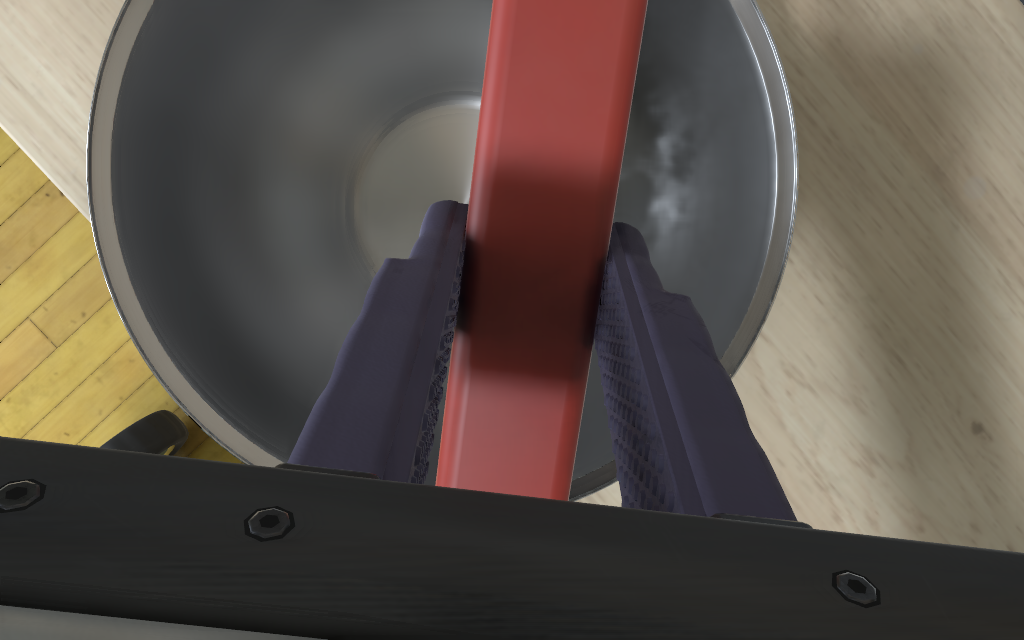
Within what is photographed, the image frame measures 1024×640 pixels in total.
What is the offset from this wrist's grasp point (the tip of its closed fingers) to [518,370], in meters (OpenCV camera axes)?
(-0.004, 0.032, -0.023)

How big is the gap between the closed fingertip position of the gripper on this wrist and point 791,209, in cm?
12.1

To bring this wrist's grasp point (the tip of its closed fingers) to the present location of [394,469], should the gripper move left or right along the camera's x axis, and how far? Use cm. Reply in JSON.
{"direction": "left", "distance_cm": 2.1}

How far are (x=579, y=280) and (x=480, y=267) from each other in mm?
24

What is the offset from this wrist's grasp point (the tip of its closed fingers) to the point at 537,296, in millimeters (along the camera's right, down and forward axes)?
(1, 13, -27)

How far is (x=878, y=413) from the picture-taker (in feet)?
1.326

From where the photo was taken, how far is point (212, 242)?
0.327 m

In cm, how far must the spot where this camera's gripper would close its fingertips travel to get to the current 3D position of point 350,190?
20.7

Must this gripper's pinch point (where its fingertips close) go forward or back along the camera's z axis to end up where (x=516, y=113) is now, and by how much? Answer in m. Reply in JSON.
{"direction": "back", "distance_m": 0.036}

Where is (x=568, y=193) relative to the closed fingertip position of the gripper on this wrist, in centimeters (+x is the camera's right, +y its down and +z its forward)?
(0.8, -1.1, -3.2)

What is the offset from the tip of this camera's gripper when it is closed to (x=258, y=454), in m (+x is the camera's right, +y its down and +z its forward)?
(-0.100, 0.070, 0.068)

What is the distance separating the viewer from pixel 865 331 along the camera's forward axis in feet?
1.317

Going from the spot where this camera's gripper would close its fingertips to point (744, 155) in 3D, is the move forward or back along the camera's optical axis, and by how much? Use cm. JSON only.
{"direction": "forward", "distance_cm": 8.9}

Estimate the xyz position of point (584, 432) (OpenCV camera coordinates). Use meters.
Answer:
(0.031, 0.048, 0.313)

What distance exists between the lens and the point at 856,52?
0.393 meters

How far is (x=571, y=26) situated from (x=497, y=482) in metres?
0.113

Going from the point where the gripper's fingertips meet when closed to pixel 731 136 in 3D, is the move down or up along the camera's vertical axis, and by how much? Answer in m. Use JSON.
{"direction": "up", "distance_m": 0.057}

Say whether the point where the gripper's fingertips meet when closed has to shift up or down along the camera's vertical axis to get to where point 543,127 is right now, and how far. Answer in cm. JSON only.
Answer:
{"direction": "up", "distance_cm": 2.6}

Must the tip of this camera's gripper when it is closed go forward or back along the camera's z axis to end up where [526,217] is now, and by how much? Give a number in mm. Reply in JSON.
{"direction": "back", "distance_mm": 31}

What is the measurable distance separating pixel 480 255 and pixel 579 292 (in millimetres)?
26
